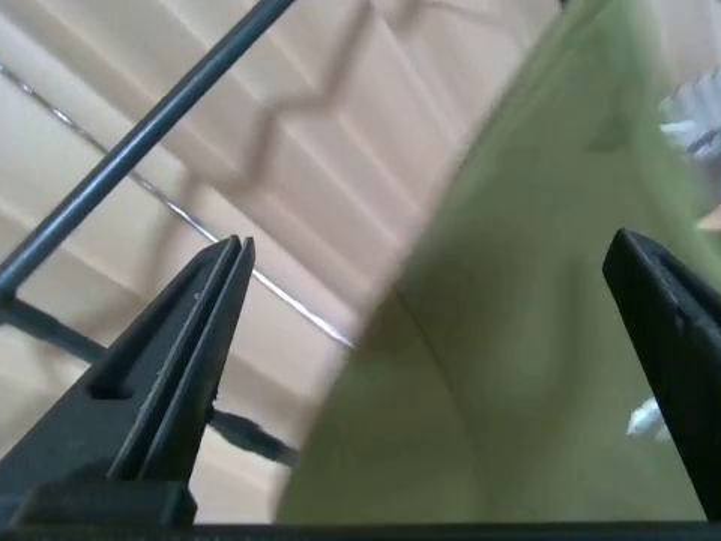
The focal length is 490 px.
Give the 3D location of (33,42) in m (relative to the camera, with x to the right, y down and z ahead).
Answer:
(-0.310, -0.217, 0.487)

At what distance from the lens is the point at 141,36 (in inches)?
22.65

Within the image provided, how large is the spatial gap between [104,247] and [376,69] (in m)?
0.436

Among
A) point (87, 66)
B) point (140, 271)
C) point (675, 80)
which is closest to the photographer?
point (87, 66)

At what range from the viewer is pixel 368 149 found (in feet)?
2.600

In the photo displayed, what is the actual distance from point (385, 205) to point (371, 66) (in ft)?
0.707

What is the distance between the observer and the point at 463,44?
0.826m

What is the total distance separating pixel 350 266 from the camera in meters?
0.855

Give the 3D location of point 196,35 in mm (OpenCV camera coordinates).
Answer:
(-188, -270, 575)

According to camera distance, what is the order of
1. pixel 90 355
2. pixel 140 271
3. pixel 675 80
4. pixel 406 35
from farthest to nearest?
1. pixel 675 80
2. pixel 406 35
3. pixel 140 271
4. pixel 90 355

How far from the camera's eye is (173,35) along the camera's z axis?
1.883 ft

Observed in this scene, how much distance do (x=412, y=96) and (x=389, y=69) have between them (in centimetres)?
5.6

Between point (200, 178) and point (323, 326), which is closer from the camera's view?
point (200, 178)

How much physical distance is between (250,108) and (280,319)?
30.5 cm

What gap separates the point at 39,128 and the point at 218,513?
0.632 meters

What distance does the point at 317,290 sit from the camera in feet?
2.417

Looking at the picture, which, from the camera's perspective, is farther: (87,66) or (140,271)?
(140,271)

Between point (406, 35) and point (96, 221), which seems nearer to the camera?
point (96, 221)

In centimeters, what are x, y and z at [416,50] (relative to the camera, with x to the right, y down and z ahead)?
(9.1, -35.7, 79.0)

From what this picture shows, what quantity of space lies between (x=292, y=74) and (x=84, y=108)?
0.870 feet

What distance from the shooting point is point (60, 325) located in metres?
0.447

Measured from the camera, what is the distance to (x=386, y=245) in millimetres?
822

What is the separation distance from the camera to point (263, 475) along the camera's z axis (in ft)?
2.853
